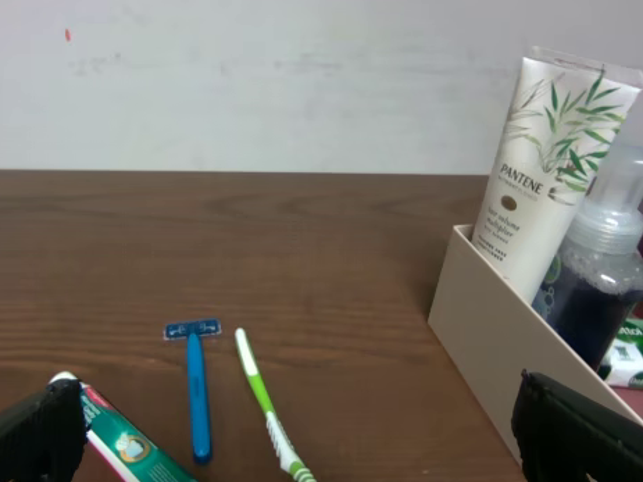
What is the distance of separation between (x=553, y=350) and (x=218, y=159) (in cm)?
46.9

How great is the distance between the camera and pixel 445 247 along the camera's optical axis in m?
0.479

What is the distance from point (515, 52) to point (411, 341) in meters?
0.417

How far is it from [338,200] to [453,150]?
19.5 cm

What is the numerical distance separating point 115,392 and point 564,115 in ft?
1.036

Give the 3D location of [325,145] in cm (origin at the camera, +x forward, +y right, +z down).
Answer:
(60.5, 0.4, -12.8)

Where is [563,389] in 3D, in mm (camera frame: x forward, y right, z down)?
(86, 45, 28)

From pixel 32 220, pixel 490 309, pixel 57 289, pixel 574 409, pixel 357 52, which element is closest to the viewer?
pixel 574 409

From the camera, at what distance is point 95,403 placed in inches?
10.05

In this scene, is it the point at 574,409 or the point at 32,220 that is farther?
the point at 32,220

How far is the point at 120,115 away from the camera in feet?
1.788

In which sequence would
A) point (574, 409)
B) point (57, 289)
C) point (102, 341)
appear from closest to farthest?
point (574, 409) < point (102, 341) < point (57, 289)

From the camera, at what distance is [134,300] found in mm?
367

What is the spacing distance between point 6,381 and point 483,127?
0.599m

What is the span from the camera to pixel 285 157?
0.607 metres

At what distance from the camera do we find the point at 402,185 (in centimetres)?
60.8

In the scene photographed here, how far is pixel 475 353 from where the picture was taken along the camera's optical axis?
309 mm

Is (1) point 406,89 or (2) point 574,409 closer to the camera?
(2) point 574,409

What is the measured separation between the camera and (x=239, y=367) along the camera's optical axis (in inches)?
12.45

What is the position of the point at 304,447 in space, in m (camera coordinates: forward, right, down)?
(0.269, -0.010, 0.124)

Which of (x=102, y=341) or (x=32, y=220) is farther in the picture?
(x=32, y=220)

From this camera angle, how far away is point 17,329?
0.325 m

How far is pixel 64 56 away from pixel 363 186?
391 mm
